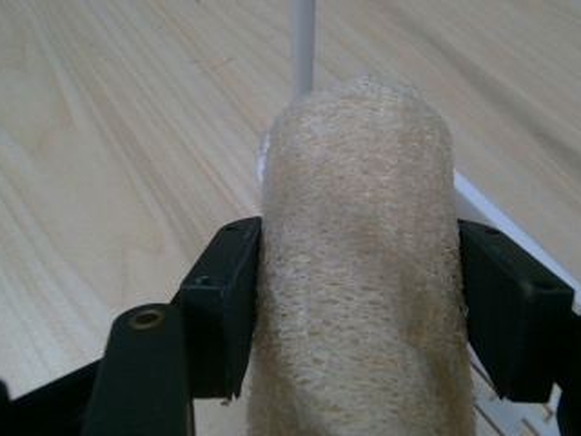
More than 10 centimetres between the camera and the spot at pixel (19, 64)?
yes
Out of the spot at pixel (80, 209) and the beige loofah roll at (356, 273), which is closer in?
The closer one is the beige loofah roll at (356, 273).
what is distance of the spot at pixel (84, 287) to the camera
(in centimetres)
I'd estimate 14.9 centimetres.
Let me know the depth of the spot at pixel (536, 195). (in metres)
The camera is 0.161 metres from the spot at pixel (536, 195).
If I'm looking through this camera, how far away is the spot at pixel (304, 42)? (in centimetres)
12.2 centimetres, roughly.
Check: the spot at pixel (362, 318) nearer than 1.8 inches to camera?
no
